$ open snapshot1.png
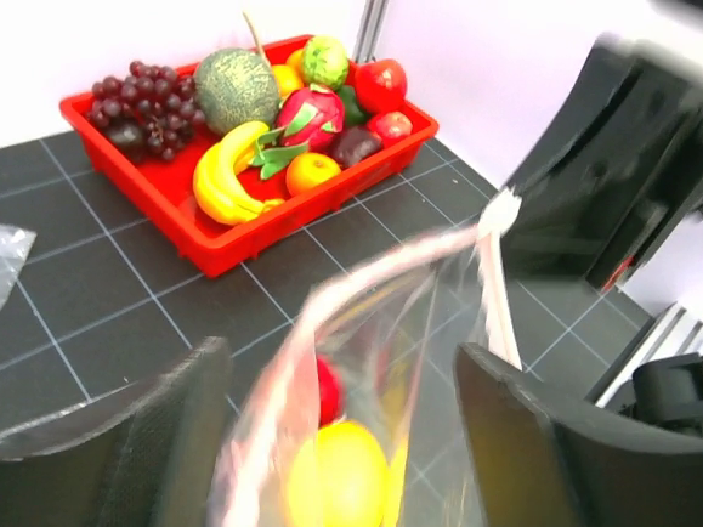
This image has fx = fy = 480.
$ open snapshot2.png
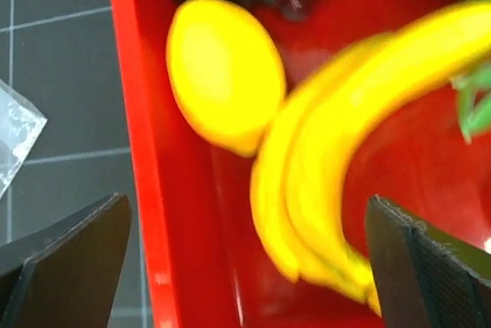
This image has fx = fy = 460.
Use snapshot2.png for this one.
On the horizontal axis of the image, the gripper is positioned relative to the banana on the left.
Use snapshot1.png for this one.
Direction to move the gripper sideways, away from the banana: right.
